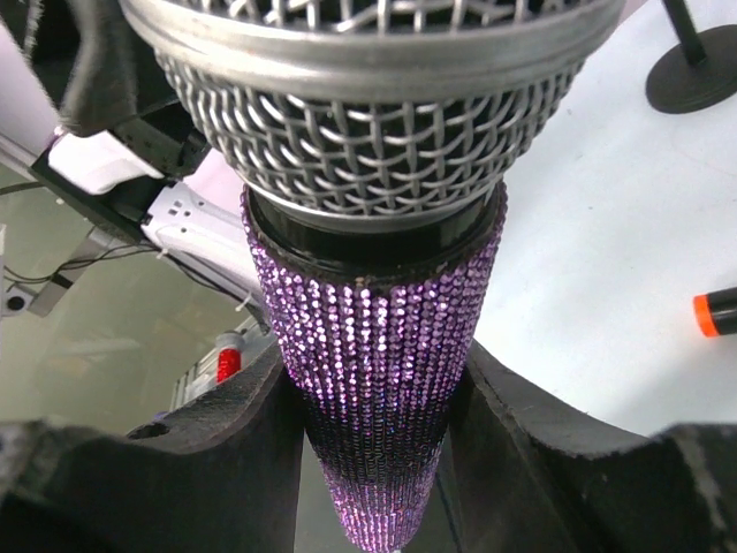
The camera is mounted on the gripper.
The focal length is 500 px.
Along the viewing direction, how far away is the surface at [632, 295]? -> Roughly 43.5 cm from the viewpoint.
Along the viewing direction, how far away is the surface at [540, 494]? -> Roughly 6.1 cm from the viewpoint.
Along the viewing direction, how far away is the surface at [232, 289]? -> Roughly 87.2 cm from the viewpoint.
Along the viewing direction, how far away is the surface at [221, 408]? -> Roughly 8.5 cm from the viewpoint.
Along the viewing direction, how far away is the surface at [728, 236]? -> Roughly 40.3 cm from the viewpoint.
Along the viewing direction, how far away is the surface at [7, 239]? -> Roughly 75.8 cm from the viewpoint.
